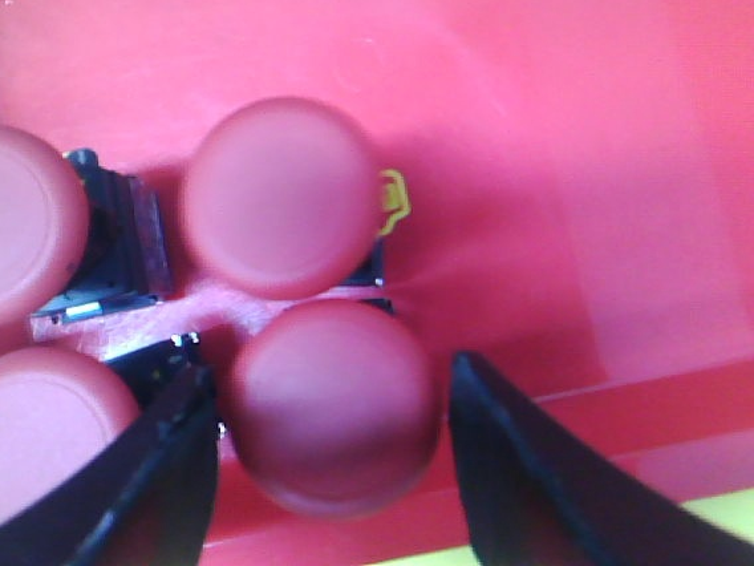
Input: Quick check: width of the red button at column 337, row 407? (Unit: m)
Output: 0.037 metres
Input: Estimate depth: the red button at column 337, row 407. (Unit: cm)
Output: 11.3 centimetres
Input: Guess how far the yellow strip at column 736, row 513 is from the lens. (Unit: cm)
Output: 18.5 centimetres
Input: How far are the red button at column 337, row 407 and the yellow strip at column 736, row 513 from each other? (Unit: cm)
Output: 14.4 centimetres
